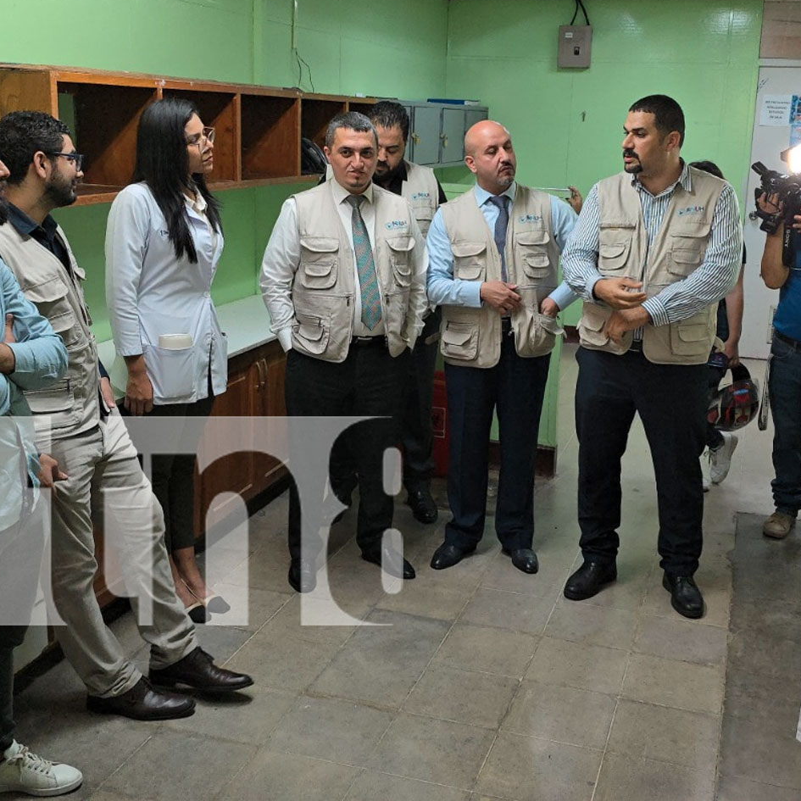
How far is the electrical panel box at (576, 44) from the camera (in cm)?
753.9
